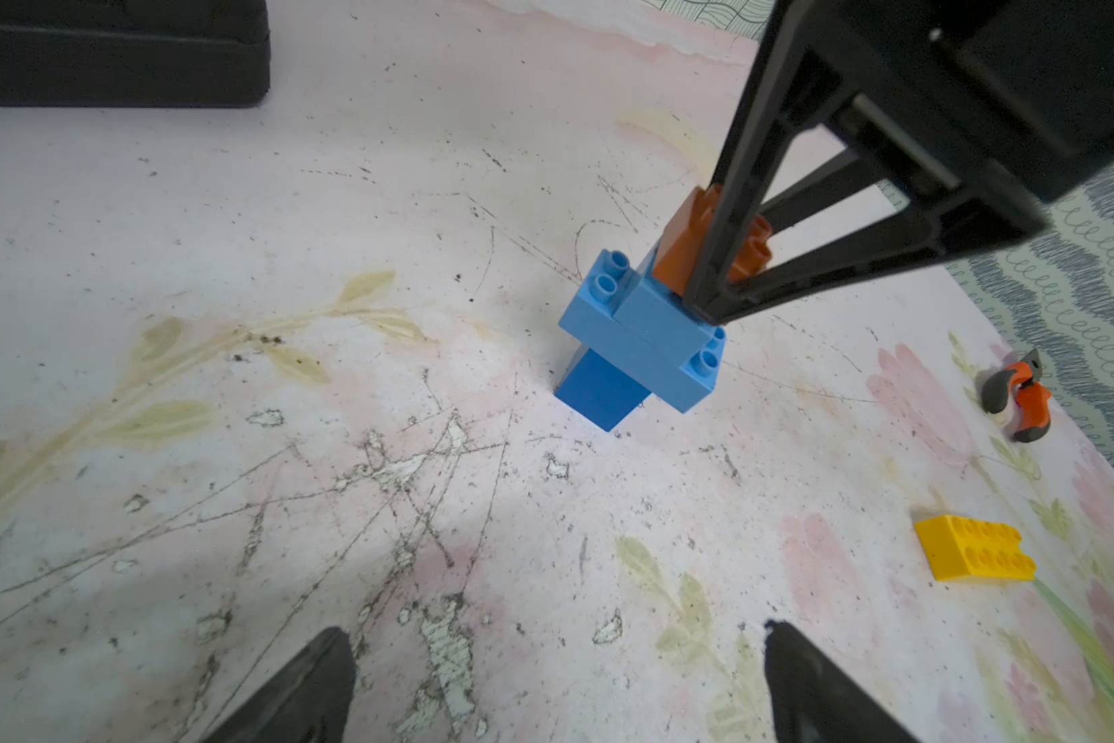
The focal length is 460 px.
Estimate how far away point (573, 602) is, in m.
0.175
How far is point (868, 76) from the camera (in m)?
0.084
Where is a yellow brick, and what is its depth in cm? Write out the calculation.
Position in the image: (970, 547)
Opposite edges: (975, 520), (975, 581)
Apparent size = 581 - 520 = 61 px
True size ≈ 3.4 cm
Distance from the camera = focal length · true size / apparent size = 460 · 3.4 / 61 = 25.6 cm
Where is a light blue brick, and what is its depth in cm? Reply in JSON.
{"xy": [682, 384], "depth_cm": 17.6}
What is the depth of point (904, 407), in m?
0.340
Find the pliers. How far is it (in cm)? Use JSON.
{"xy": [1015, 381], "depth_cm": 41.4}
